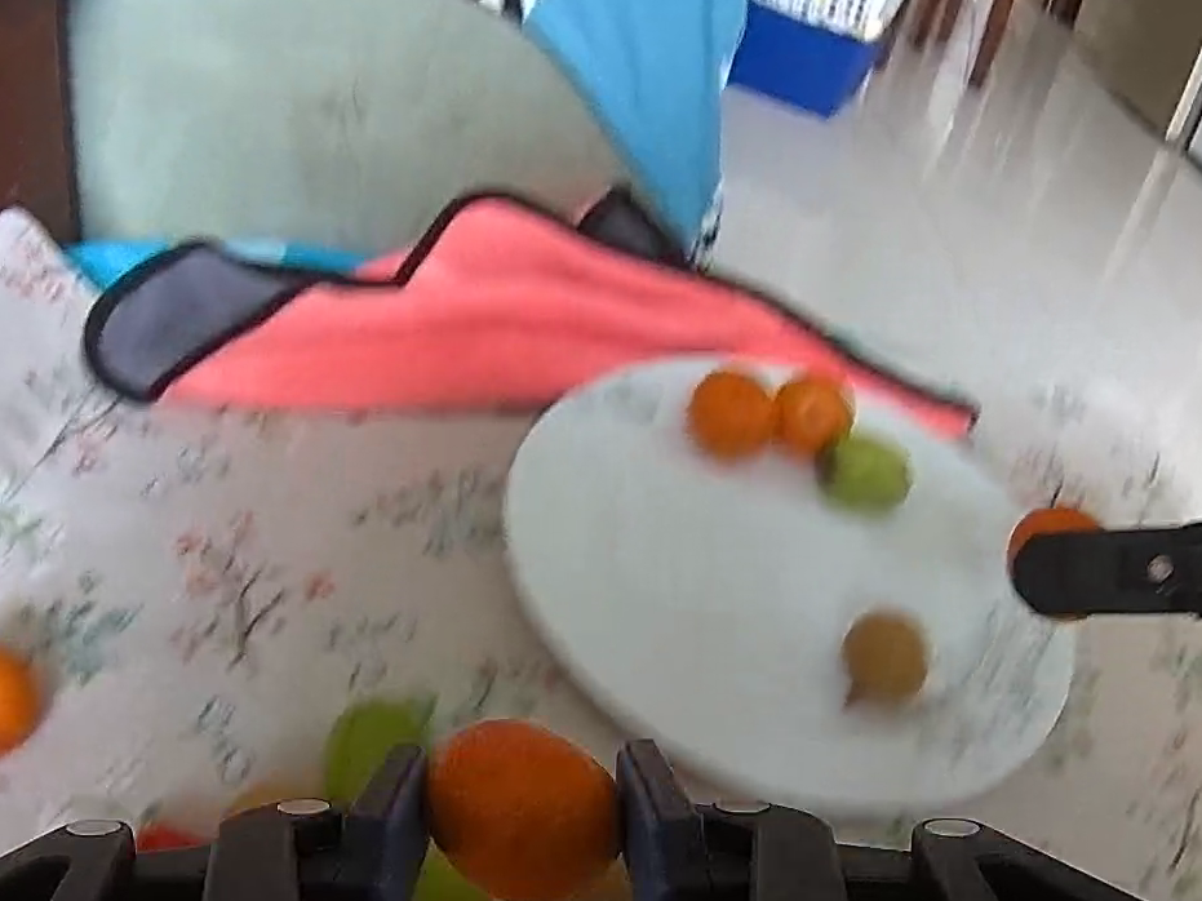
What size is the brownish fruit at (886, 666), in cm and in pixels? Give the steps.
Physical span: about 3.0 cm
Edge pixels: (886, 609), (886, 706)
Span in pixels = 706 - 609 = 97 px
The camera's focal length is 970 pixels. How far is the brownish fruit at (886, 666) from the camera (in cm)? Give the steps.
Depth = focal length * physical span / span in pixels = 970 * 3.0 / 97 = 30.0 cm
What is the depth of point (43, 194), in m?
0.394
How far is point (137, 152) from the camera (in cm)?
42.7
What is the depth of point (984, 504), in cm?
35.0
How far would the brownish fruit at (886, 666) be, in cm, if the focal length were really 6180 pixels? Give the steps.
Depth = focal length * physical span / span in pixels = 6180 * 3.0 / 97 = 191.1 cm
